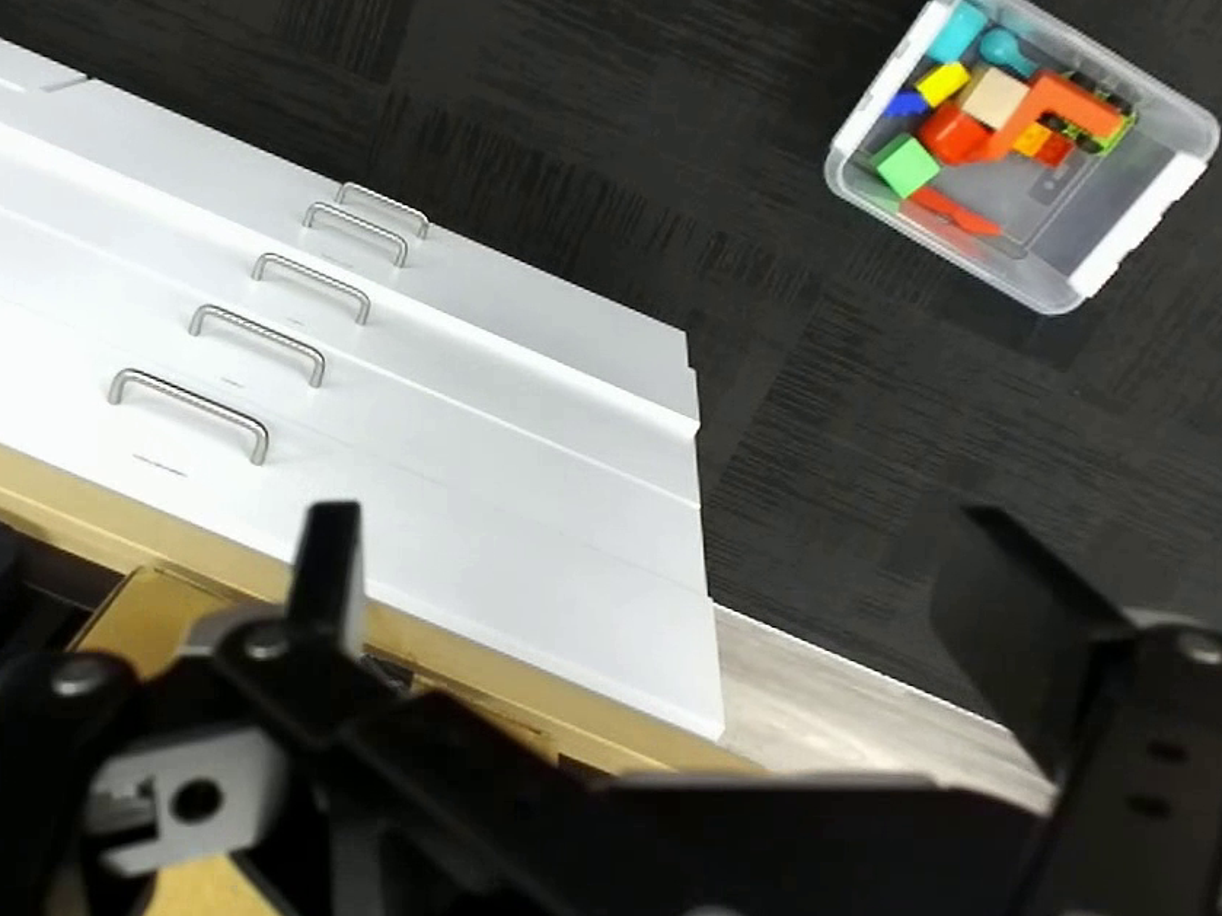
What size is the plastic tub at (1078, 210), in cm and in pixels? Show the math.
True size ~ 34.7 cm
Opposite edges: (883, 68), (1151, 229)
Size in the image = sqrt((1151 - 883)**2 + (229 - 68)**2) = 313 px
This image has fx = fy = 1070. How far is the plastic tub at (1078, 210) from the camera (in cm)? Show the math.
Distance = focal length * true size / size in the image = 1070 * 34.7 / 313 = 118.6 cm
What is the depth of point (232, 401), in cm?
77.7
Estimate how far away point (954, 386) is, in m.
1.428
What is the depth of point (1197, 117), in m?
1.107
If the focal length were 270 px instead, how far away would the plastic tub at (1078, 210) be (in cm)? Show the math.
Distance = focal length * true size / size in the image = 270 * 34.7 / 313 = 29.9 cm
